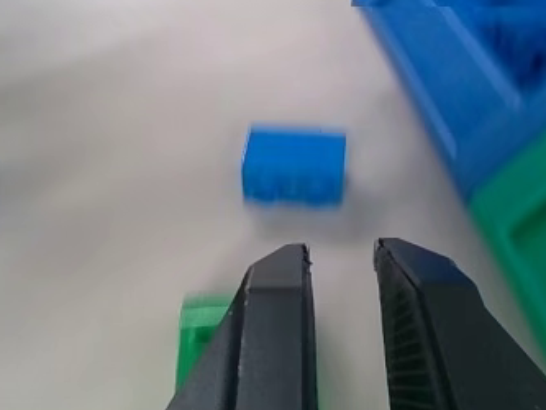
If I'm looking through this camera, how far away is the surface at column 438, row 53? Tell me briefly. Around 203 mm.
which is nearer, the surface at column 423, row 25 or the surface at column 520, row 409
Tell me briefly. The surface at column 520, row 409, it seems.
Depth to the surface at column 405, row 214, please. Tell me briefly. Looks like 208 mm.
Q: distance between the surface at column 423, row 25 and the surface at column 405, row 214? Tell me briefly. Close to 63 mm.
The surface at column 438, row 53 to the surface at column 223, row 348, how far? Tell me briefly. Roughly 158 mm in a straight line.
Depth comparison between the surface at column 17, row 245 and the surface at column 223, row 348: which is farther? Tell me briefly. That would be the surface at column 17, row 245.
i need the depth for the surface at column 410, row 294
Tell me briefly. Looks like 76 mm.
